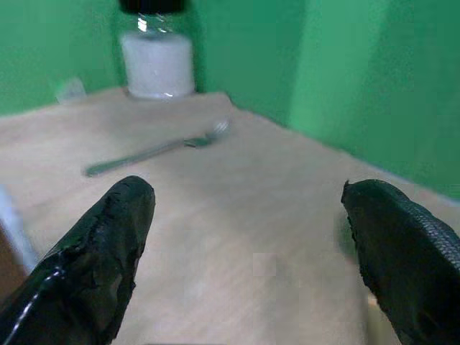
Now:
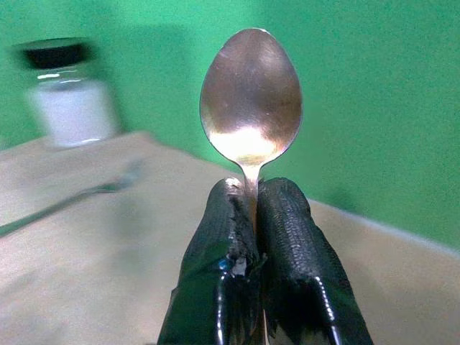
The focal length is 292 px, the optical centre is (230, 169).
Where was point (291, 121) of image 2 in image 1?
moved
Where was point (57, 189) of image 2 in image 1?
[145, 137]
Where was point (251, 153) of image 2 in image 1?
moved
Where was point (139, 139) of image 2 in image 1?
[218, 100]
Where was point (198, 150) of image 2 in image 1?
[283, 117]
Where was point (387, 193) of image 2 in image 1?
out of view
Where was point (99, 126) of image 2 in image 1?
[180, 81]
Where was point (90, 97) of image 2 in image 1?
[180, 50]
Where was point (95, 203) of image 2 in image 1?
[185, 155]
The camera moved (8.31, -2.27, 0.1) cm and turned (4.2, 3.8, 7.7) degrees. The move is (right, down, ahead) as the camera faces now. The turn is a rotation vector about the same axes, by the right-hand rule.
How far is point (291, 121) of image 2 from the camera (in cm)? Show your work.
In image 1: it moved, so can't triangulate
Depth ~ 10.8 cm
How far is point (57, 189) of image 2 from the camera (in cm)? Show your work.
In image 1: (145, 137)
Lens distortion: small
With the camera's turn undone = (145, 137) rotated by (-4.2, -3.8, -7.7) degrees = (122, 171)
Parallax in x = 122 - 57 = 65 px
Pixels from centre = 122 - 230 = -108 px
Depth = (focal length * move right - pixels from centre * move ahead) / parallax = (292 * 8.31 - (-108) * 0.1) / 65 = (2426.52 - (-10.8)) / 65 = 2437.32 / 65 = 37.5 cm
